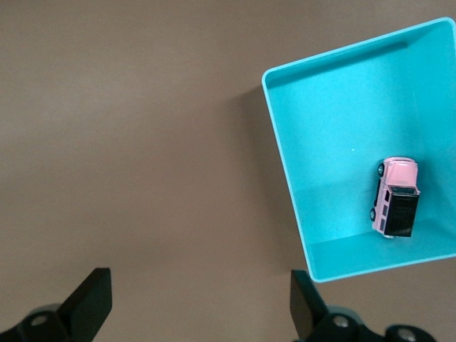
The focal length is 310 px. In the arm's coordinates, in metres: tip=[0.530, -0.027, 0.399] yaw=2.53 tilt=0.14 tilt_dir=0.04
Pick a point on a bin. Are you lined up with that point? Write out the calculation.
Bin: pixel (341, 125)
Spot straight below the gripper: (239, 158)
Error right in the image ~ 0.164 m
Error up in the image ~ 0.055 m
Image right, in the arm's axes = (cos(yaw), sin(yaw)) = (cos(2.53), sin(2.53)) = (-0.819, 0.574)
Image up, in the arm's axes = (-sin(yaw), cos(yaw)) = (-0.574, -0.819)
Move = error right * image right + error up * image up = 0.164 * (-0.819, 0.574) + 0.055 * (-0.574, -0.819) = (-0.166, 0.049) m
New position = tip + move = (0.530, -0.027) + (-0.166, 0.049) = (0.364, 0.022) m
Distance to move = sqrt((-0.166)**2 + 0.049**2) = 0.173 m
Lined up (within 0.02 m)? 0.173 >= 0.02, so no
